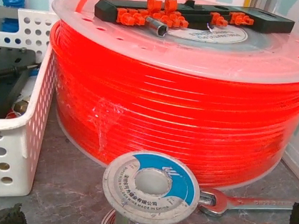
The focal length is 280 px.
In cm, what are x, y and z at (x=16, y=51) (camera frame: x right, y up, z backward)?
(-18.8, 8.5, -39.3)

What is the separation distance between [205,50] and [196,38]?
34mm

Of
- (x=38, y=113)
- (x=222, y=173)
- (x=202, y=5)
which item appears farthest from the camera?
(x=202, y=5)

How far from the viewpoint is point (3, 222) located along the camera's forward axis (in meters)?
0.082

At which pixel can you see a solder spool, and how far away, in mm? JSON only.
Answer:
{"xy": [149, 217], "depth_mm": 158}

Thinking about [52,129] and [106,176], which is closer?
[106,176]

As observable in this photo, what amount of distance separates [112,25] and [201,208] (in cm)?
18.2

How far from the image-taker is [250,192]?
0.275 m

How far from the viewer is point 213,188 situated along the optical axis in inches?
10.50

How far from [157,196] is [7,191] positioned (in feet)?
0.408

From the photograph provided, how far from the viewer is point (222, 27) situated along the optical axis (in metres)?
0.324

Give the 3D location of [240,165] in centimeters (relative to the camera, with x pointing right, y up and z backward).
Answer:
(8.5, -5.0, -26.0)

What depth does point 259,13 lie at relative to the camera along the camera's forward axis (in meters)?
0.357

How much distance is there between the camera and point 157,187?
0.596 feet

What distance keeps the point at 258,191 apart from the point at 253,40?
6.17 inches

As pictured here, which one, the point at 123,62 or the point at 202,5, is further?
the point at 202,5

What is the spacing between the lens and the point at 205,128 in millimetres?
224

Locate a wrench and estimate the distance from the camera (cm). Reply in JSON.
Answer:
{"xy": [243, 202], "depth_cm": 25.2}

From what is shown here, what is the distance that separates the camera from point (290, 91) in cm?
22.8
